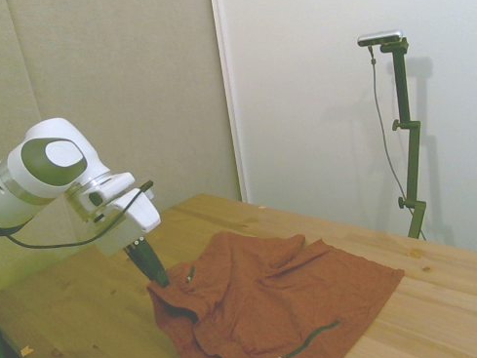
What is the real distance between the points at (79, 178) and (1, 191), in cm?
11.1
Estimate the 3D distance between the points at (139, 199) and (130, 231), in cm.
6.1
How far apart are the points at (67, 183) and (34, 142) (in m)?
0.077
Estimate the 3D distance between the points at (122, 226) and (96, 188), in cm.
7.8
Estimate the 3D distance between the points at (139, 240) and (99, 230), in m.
0.094
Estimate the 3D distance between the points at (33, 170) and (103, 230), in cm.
19.7
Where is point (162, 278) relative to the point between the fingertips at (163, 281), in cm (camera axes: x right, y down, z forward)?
0.0, -0.8, -0.8
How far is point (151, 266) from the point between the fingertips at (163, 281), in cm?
4.0
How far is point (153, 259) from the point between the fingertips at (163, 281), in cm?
4.6
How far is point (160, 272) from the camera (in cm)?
69.6
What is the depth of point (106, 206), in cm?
63.5
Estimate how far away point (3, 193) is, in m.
0.564
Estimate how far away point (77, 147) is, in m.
0.635
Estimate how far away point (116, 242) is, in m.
0.693
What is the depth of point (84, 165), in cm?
63.3
